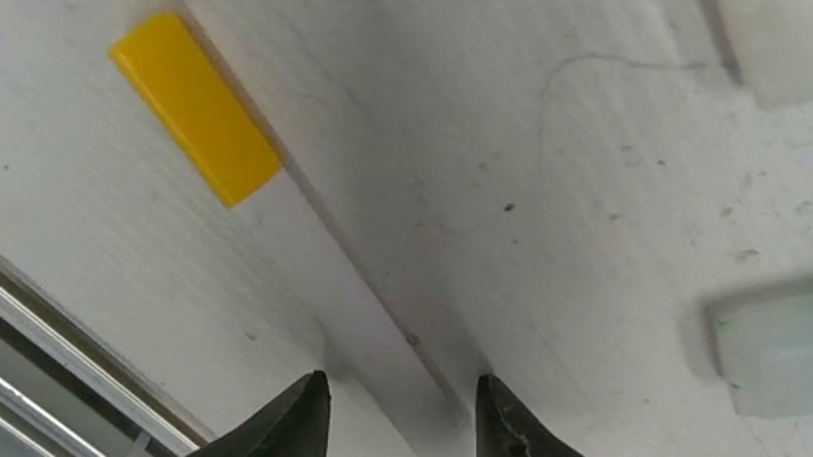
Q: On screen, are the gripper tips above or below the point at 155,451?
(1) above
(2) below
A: 1
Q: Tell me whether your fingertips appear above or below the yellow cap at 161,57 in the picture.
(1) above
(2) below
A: 2
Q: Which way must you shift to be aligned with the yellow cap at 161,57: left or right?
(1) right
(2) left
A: 2
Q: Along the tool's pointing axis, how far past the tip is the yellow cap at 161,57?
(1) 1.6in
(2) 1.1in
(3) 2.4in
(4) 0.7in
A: 4
